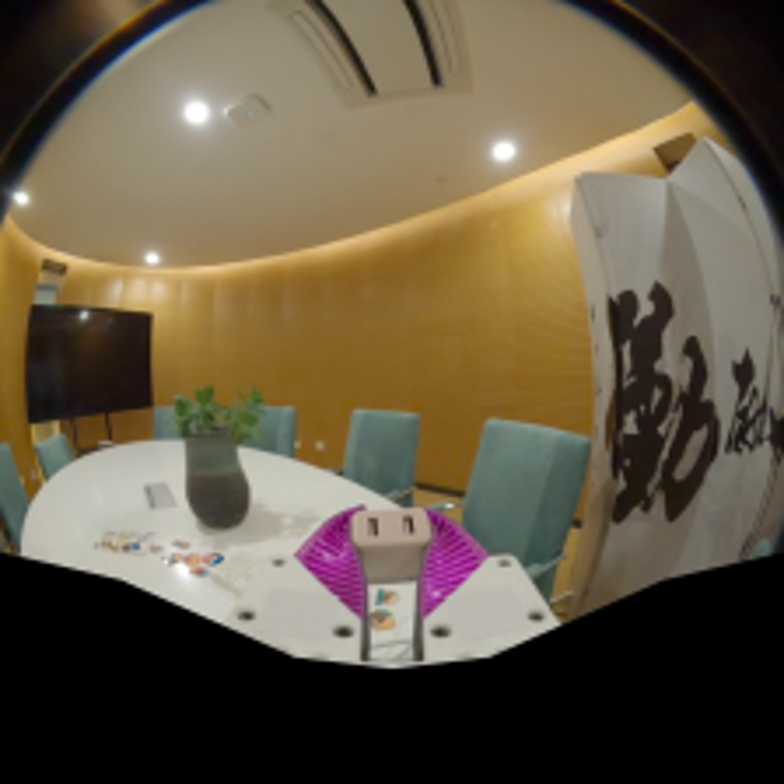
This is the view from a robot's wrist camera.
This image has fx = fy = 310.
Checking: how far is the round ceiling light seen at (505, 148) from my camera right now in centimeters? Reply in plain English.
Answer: About 150.2 cm.
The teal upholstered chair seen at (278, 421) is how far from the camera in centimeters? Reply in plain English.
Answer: 191.6 cm from the camera.
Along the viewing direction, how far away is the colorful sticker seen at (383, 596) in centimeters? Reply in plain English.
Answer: About 47.9 cm.
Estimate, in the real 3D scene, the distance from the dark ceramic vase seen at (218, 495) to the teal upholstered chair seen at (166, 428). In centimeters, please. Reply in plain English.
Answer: My estimate is 175.9 cm.
